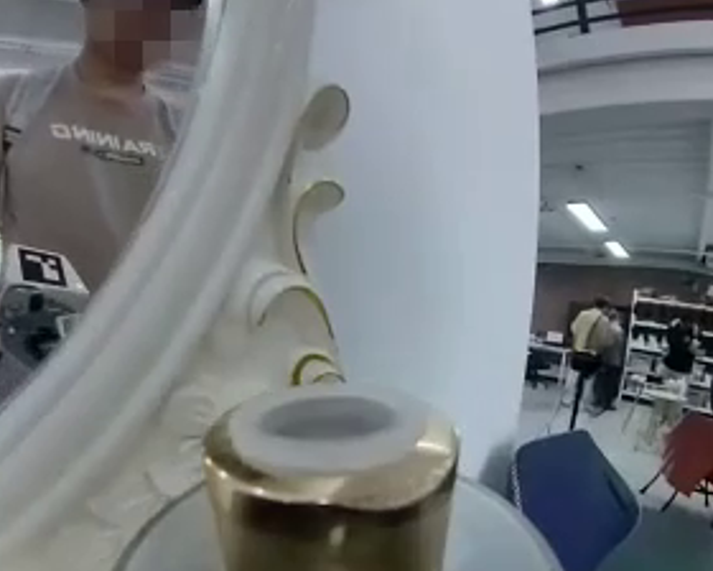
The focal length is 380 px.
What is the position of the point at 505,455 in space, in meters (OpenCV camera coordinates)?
(0.299, 0.315, 0.677)

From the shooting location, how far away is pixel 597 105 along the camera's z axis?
90.30 inches

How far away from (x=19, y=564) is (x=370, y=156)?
39.1 centimetres

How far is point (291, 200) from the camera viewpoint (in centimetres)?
23.5

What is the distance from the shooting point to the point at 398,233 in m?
0.397

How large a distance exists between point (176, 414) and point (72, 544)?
0.090m

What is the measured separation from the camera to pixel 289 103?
223 mm

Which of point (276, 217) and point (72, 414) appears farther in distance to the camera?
point (276, 217)

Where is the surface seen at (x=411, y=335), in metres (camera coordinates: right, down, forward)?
(0.060, 0.052, 0.417)

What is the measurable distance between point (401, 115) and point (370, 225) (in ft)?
0.411

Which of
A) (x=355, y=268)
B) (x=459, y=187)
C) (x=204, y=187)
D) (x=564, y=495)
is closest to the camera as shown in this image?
(x=204, y=187)

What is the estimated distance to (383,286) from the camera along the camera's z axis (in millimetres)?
380

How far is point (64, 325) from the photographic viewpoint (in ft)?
0.499

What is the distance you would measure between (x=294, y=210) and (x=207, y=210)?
59 mm

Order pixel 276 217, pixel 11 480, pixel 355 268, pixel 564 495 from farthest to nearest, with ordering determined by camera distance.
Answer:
pixel 564 495 → pixel 355 268 → pixel 276 217 → pixel 11 480

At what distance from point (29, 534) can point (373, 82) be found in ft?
1.384

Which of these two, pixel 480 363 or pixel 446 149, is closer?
pixel 446 149

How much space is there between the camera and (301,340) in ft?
0.796

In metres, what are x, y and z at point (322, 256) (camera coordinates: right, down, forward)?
(-0.028, -0.024, 0.321)

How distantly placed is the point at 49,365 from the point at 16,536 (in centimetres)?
8.3

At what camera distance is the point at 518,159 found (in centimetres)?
65.5

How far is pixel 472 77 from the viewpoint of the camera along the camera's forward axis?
0.519 m

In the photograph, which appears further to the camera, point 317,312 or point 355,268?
point 355,268
